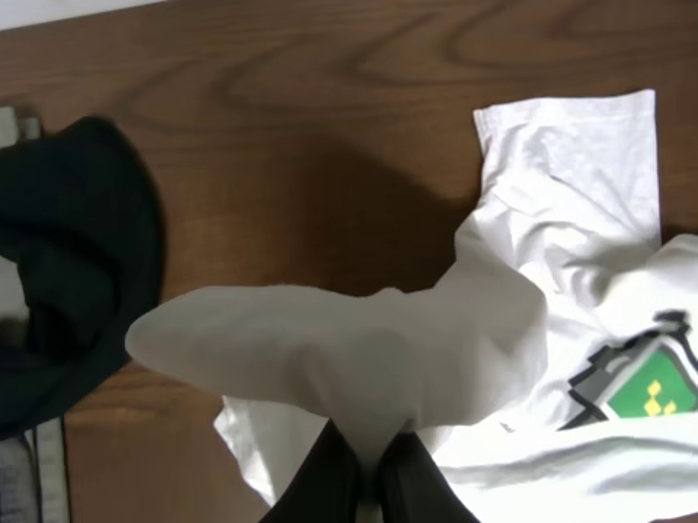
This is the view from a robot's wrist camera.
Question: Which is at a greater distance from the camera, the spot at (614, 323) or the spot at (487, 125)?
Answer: The spot at (487, 125).

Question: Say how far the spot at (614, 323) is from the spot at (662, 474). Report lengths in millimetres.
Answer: Approx. 116 millimeters.

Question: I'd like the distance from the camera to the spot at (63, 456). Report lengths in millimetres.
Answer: Approx. 341 millimeters.

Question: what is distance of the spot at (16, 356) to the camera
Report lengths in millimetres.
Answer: Approx. 323 millimeters.

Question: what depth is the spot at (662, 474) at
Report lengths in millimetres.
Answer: Approx. 329 millimeters.

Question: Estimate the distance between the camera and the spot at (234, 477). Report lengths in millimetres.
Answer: Approx. 341 millimeters.

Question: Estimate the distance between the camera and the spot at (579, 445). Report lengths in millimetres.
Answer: Approx. 334 millimeters.

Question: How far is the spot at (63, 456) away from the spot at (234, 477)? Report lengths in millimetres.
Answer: Approx. 122 millimeters.

